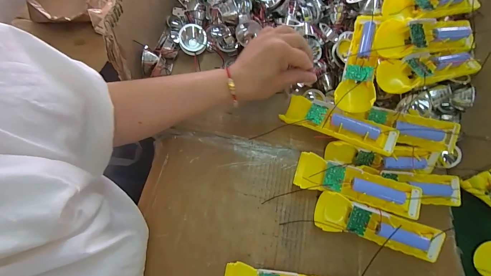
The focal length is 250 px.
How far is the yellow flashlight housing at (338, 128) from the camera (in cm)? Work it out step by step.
Edge pixels: (287, 107), (396, 143)
Actual span ~ 16.3 cm
Span in pixels = sqrt((396 - 287)**2 + (143 - 107)**2) = 115 px
Distance = focal length * actual span / span in pixels = 250 * 16.3 / 115 = 35.4 cm
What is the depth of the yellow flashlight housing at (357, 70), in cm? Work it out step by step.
Edge pixels: (360, 15), (353, 113)
Actual span ~ 14.3 cm
Span in pixels = sqrt((360 - 353)**2 + (113 - 15)**2) = 98 px
Distance = focal length * actual span / span in pixels = 250 * 14.3 / 98 = 36.5 cm
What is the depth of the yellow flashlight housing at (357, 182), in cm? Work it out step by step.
Edge pixels: (296, 168), (421, 203)
Actual span ~ 17.4 cm
Span in pixels = sqrt((421 - 296)**2 + (203 - 168)**2) = 130 px
Distance = focal length * actual span / span in pixels = 250 * 17.4 / 130 = 33.5 cm
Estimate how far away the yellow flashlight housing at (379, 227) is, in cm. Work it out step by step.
Edge pixels: (315, 206), (440, 251)
Actual span ~ 17.2 cm
Span in pixels = sqrt((440 - 315)**2 + (251 - 206)**2) = 133 px
Distance = focal length * actual span / span in pixels = 250 * 17.2 / 133 = 32.3 cm
